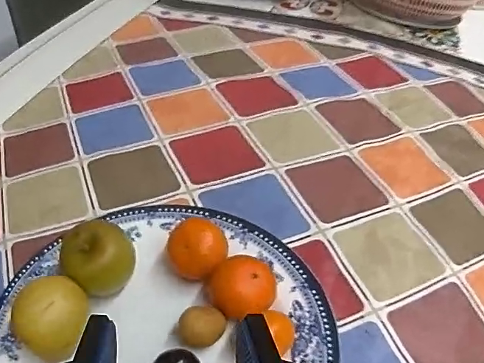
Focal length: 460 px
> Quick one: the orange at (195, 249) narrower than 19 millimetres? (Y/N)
N
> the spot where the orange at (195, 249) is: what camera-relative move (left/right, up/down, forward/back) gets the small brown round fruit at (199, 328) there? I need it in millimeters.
1 millimetre left, 43 millimetres up and 29 millimetres forward
